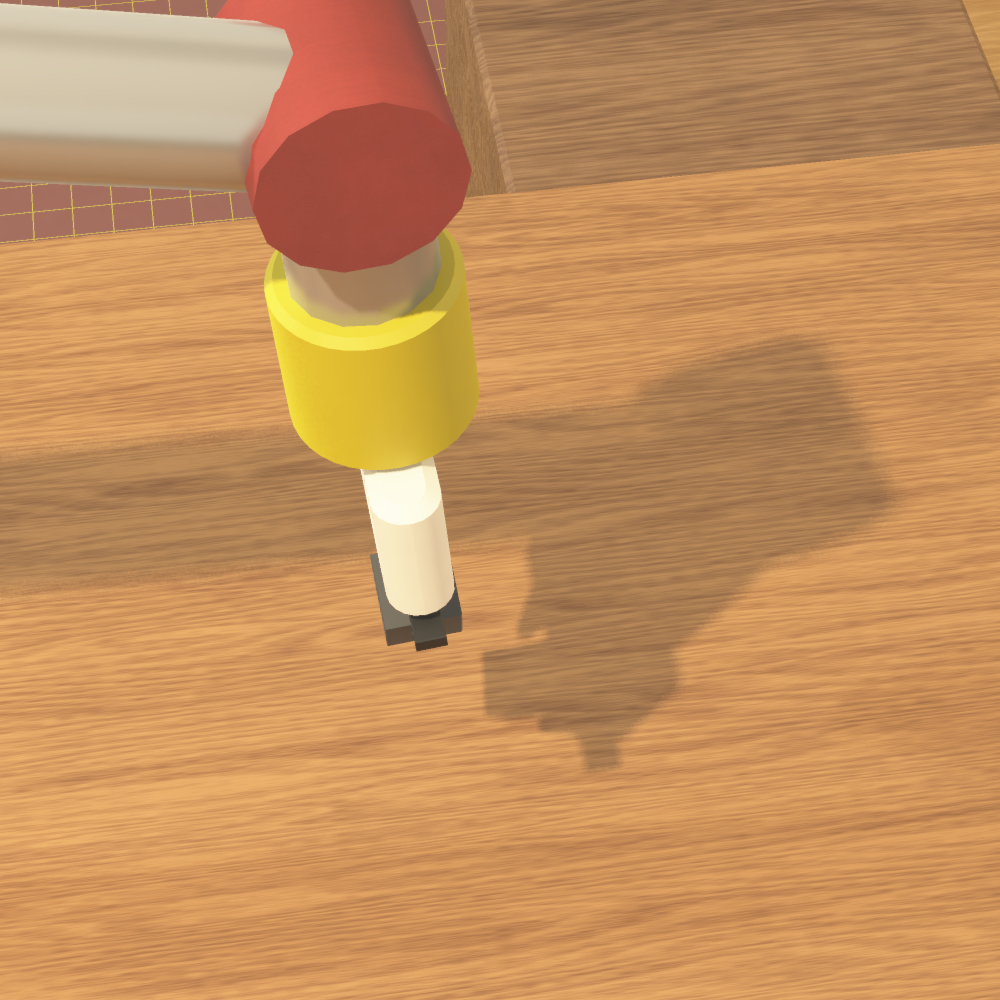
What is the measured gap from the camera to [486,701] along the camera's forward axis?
112.5 cm

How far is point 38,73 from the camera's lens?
0.755 metres

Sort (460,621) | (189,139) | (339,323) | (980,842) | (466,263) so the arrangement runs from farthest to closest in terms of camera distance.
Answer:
(466,263) > (980,842) > (460,621) > (339,323) > (189,139)

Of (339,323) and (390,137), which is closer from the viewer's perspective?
(390,137)

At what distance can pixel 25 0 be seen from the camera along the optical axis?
8.055ft

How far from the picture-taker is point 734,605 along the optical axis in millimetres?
1159

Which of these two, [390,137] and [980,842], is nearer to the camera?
[390,137]

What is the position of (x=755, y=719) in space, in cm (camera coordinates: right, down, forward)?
(10.8, 9.3, 111.9)

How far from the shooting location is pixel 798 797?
3.588 ft

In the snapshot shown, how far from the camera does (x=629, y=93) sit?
1470mm

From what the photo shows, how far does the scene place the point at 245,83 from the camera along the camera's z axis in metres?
0.777

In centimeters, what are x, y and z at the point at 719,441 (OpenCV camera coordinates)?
(10.1, -2.7, 122.2)

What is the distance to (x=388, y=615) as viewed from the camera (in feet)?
3.250

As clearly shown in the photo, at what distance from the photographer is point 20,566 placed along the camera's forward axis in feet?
3.845

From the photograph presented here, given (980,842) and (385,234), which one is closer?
(385,234)

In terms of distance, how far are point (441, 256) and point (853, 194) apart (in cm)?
50.6

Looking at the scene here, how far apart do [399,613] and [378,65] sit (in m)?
0.271

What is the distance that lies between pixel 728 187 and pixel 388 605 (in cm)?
42.5

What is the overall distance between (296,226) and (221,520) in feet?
1.344

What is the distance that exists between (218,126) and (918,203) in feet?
2.048

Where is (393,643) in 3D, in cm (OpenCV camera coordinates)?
(-4.1, 5.5, 101.5)

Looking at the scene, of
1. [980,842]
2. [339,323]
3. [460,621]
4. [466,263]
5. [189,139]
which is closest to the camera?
[189,139]

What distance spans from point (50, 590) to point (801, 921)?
1.179 ft
